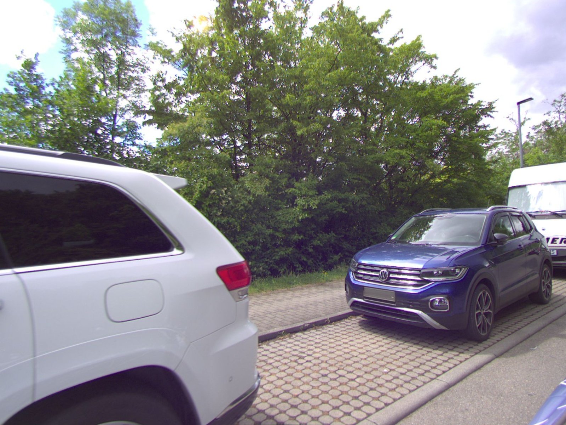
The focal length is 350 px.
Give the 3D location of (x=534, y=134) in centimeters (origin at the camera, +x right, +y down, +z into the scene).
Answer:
(2617, -780, 3585)

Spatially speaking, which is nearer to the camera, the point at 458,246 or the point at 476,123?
the point at 458,246

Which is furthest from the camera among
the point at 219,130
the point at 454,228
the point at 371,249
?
the point at 219,130

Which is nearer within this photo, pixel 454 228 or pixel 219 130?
pixel 454 228

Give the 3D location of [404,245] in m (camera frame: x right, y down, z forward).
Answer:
(1.61, 0.43, 4.64)

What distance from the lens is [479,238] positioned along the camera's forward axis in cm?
453

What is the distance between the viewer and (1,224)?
1.28 metres

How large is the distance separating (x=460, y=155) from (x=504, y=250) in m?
10.5

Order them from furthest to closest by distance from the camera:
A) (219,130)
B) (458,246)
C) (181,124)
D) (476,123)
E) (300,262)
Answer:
(476,123)
(219,130)
(300,262)
(181,124)
(458,246)

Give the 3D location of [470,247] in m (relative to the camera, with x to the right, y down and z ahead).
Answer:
(2.27, 0.41, 4.21)

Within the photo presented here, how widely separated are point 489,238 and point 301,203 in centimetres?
506

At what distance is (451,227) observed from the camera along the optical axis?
19.7ft

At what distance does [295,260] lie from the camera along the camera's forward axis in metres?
9.33

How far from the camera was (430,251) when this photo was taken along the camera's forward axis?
4266 millimetres

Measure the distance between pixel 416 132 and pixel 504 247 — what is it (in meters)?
7.48

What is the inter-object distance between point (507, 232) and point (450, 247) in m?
0.91

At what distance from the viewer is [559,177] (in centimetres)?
820

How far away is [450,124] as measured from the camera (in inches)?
647

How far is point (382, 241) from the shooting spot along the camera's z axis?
539cm

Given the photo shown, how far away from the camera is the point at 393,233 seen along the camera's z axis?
18.1 feet

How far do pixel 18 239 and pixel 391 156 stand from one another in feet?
32.3

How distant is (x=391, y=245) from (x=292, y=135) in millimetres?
6707

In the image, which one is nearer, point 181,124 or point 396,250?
point 396,250
